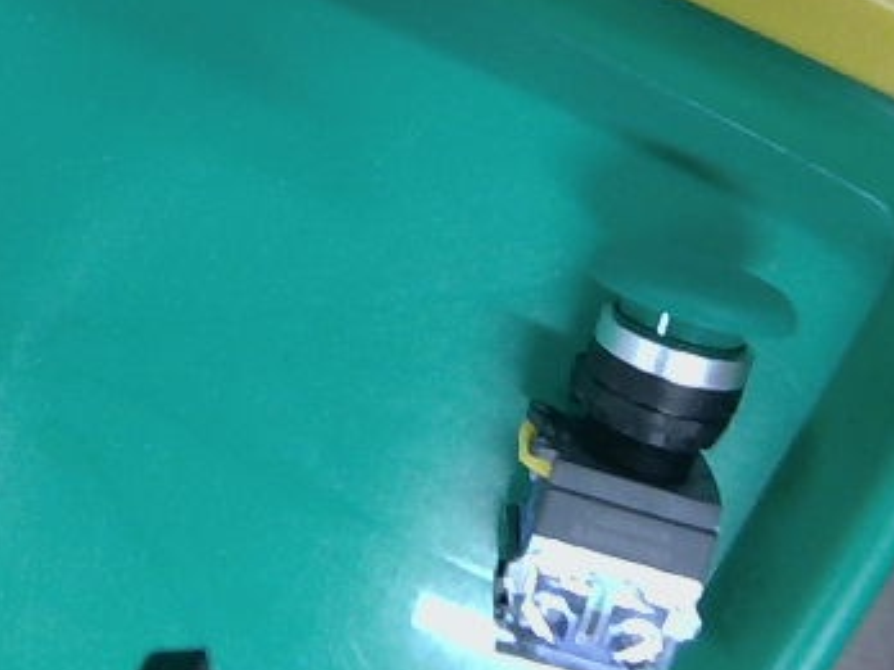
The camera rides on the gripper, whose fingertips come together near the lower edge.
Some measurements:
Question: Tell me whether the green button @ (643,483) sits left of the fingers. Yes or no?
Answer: No

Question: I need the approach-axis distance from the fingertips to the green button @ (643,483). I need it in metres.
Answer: 0.054 m

